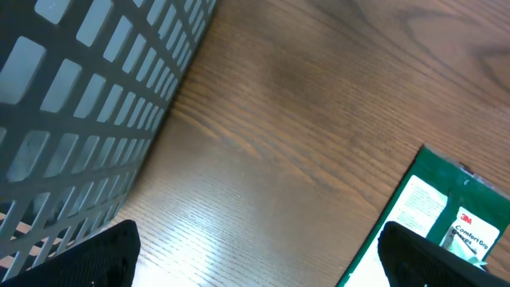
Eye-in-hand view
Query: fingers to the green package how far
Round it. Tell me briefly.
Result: About 33 cm from the green package.
